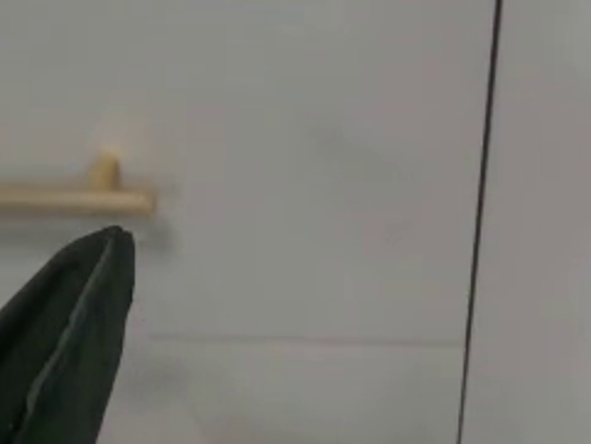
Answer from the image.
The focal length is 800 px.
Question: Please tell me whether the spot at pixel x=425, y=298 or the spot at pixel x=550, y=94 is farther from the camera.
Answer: The spot at pixel x=425, y=298.

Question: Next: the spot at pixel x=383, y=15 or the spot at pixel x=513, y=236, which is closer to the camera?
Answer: The spot at pixel x=383, y=15.

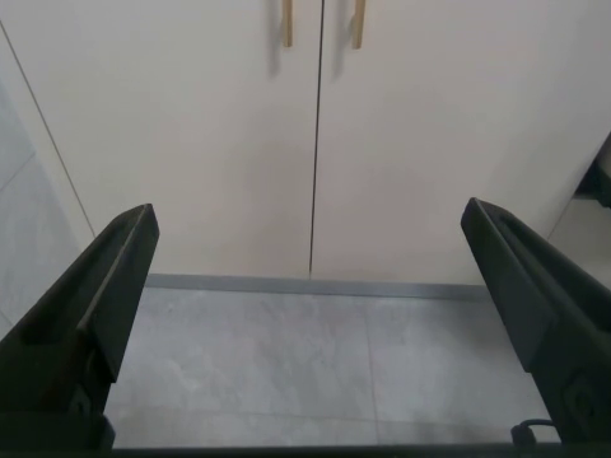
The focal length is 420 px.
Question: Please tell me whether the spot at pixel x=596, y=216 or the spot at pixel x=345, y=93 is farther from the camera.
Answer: The spot at pixel x=596, y=216.

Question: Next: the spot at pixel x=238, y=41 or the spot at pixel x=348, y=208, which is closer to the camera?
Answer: The spot at pixel x=238, y=41.

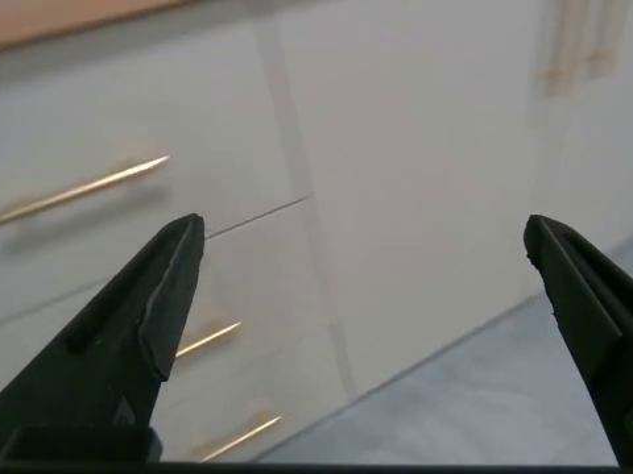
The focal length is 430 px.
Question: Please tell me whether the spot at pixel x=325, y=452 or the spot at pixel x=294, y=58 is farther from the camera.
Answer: The spot at pixel x=325, y=452.

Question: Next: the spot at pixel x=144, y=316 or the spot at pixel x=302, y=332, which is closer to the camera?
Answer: The spot at pixel x=144, y=316.

